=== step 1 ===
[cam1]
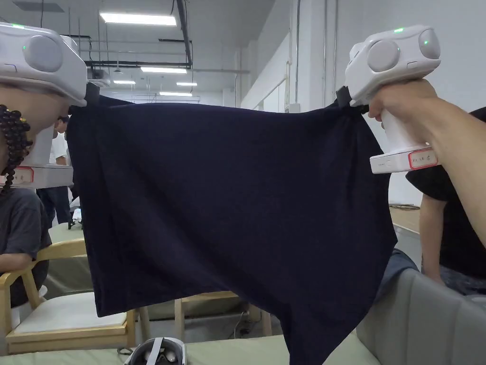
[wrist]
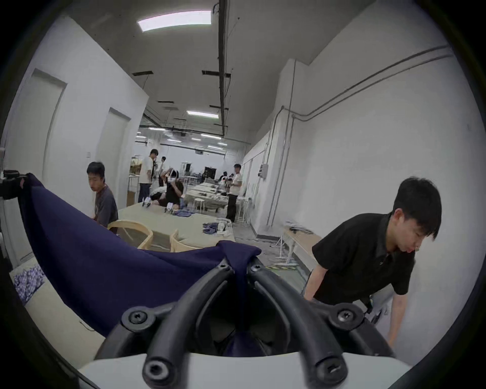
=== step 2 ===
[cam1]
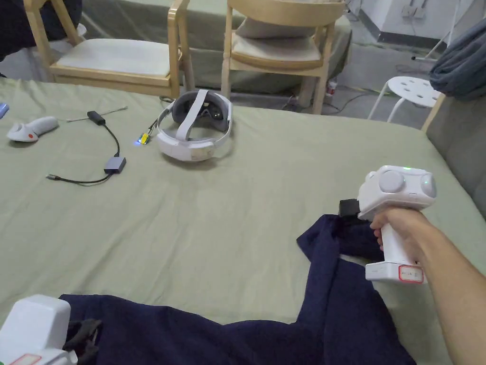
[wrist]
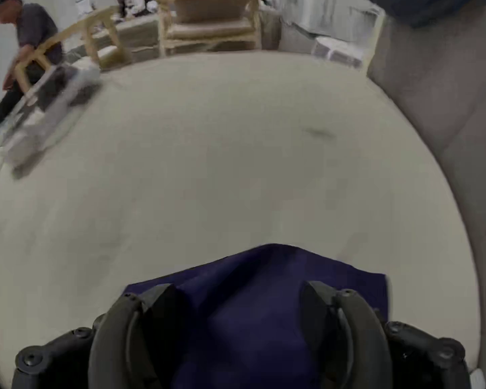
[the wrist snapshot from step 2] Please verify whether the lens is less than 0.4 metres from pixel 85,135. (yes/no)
yes
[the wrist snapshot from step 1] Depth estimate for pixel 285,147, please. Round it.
3.2 metres
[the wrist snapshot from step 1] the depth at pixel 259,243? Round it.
3.2 metres
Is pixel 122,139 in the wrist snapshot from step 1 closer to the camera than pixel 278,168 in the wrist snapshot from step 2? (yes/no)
no
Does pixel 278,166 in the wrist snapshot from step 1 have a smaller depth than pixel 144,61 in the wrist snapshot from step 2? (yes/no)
no
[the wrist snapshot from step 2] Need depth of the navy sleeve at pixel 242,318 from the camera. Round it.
0.1 metres
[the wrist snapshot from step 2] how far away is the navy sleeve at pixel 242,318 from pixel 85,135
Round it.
0.3 metres
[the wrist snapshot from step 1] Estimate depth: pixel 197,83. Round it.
4.7 metres
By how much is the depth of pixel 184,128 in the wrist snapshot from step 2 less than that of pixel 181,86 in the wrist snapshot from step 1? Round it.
4.7 metres
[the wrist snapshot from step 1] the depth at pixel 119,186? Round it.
2.6 metres
